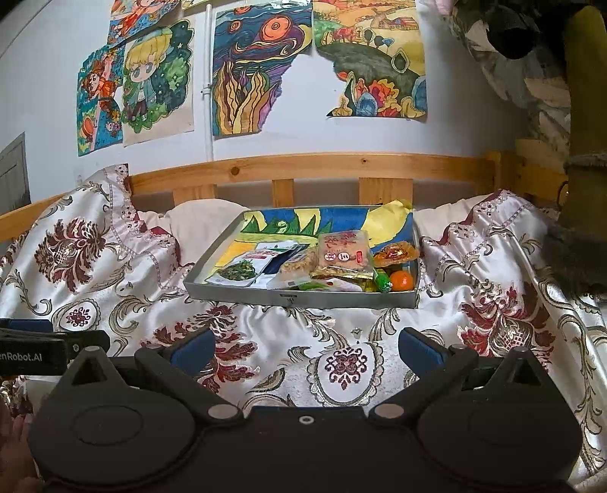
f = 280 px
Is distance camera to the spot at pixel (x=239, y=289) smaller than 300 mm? no
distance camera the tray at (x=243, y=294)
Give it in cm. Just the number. 40.4
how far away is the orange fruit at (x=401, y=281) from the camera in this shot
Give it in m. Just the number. 0.338
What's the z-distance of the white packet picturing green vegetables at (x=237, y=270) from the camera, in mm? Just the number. 440
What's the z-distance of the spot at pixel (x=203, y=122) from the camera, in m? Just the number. 0.632
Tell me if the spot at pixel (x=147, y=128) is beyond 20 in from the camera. yes
